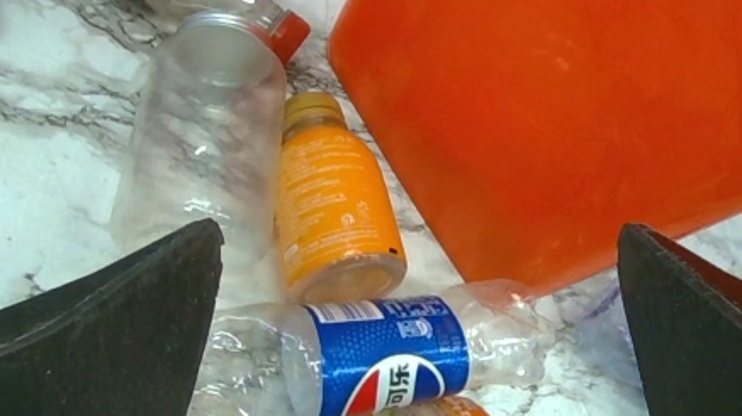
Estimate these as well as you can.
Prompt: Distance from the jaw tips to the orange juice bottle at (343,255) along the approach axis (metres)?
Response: 0.087 metres

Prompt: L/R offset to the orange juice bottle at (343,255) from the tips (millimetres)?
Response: Left by 44 millimetres

